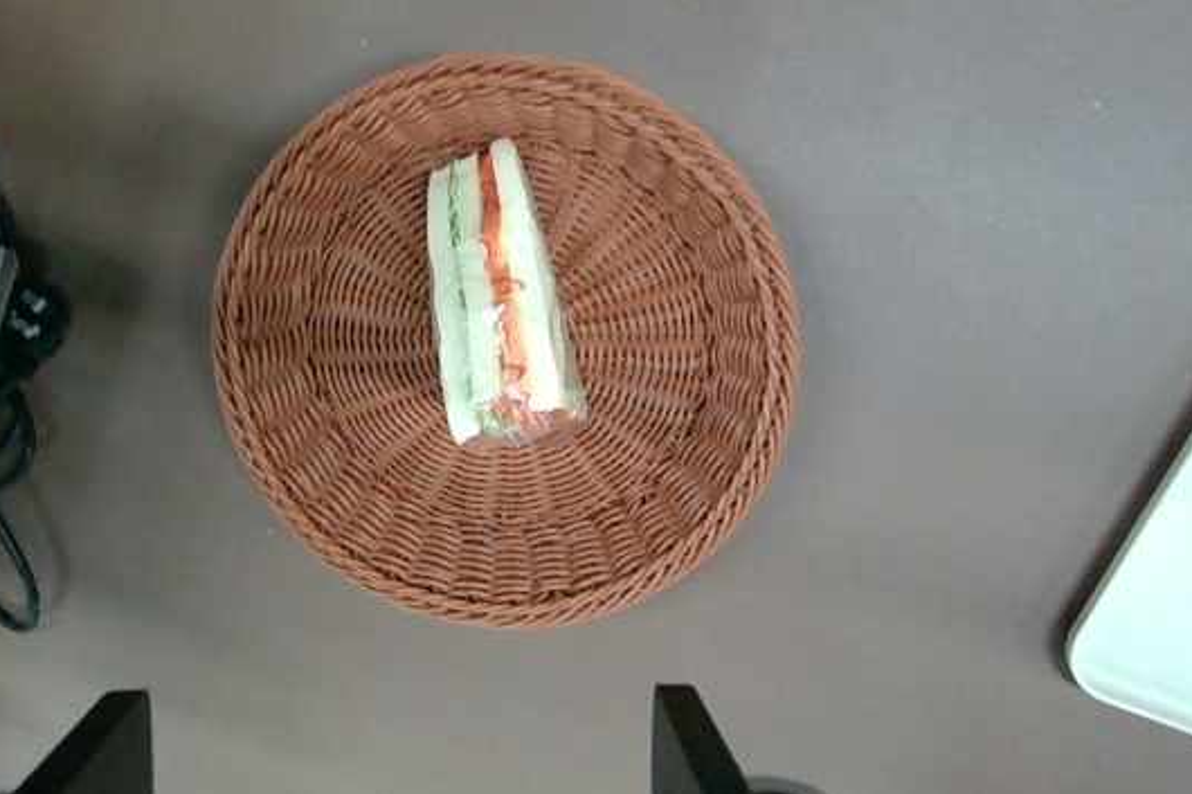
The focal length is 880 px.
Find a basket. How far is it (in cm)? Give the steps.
Pixel: (700, 475)
Edges: (214, 341), (799, 341)
Apparent size = 799 - 214 = 585 px
True size ≈ 29.0 cm
Distance = focal length × true size / apparent size = 880 × 29.0 / 585 = 43.6 cm
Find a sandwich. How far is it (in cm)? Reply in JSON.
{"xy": [502, 291], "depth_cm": 37.9}
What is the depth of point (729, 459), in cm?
44.3
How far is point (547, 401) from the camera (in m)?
0.358
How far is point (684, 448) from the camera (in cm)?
47.4
